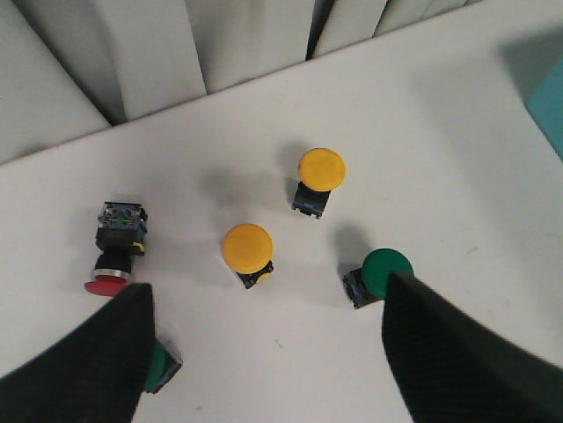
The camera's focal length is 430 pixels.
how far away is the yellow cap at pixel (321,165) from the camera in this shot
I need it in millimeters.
356 mm
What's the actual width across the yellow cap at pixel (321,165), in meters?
0.038 m
